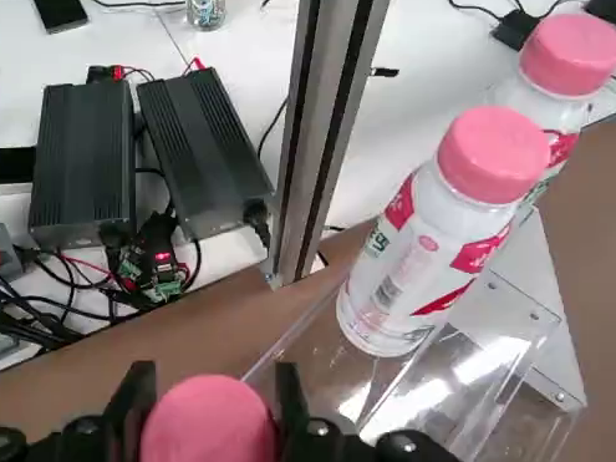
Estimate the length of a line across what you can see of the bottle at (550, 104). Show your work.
True size ~ 4.7 cm
Opposite edges: (504, 79), (585, 124)
Size in the image = sqrt((585 - 504)**2 + (124 - 79)**2) = 93 px
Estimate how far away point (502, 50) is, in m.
0.816
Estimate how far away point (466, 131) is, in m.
0.191
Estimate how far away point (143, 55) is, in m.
0.807
